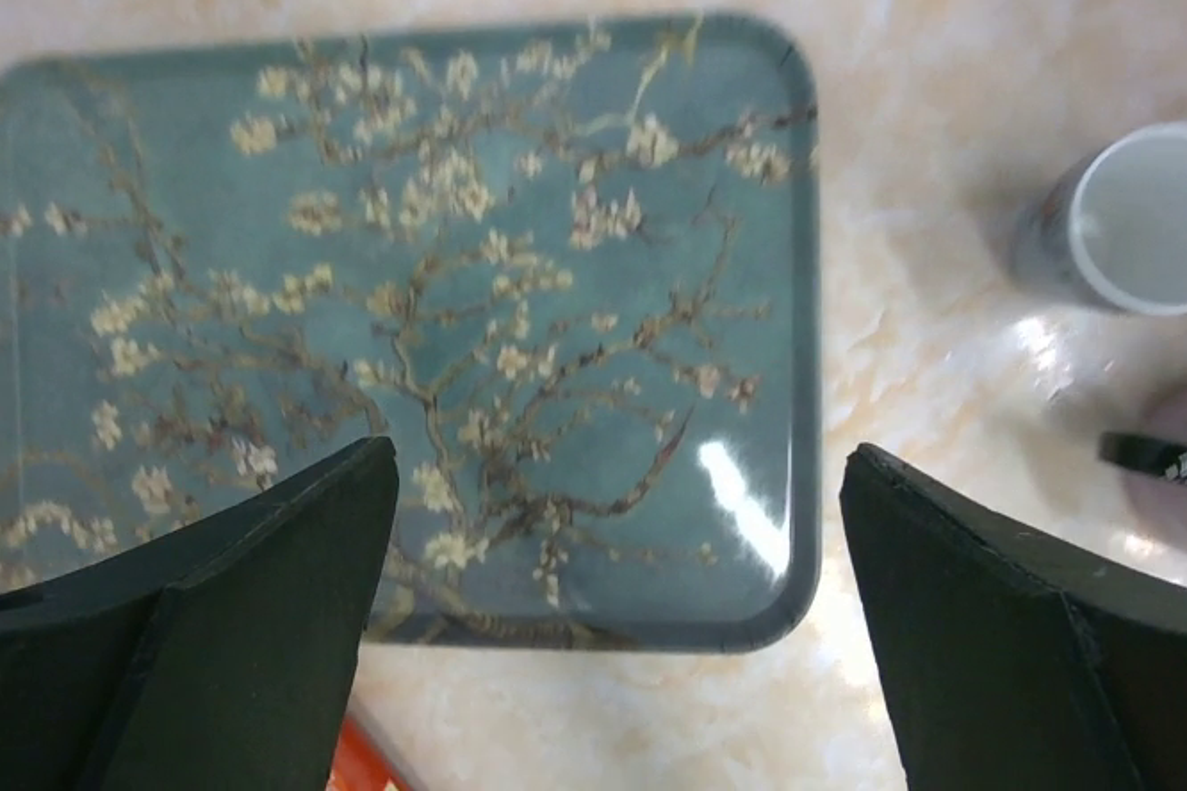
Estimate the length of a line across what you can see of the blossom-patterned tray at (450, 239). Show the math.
Physical span: about 31.0 cm
Opposite edges: (391, 35), (396, 639)
Apparent span = sqrt((396 - 391)^2 + (639 - 35)^2) = 604 px
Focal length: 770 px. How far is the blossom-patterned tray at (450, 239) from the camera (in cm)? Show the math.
Depth = focal length * physical span / apparent span = 770 * 31.0 / 604 = 39.5 cm
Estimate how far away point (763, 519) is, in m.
0.381
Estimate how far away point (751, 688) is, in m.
0.387
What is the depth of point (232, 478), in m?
0.410
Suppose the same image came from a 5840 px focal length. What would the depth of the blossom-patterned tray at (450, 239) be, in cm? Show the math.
Depth = focal length * physical span / apparent span = 5840 * 31.0 / 604 = 299.7 cm
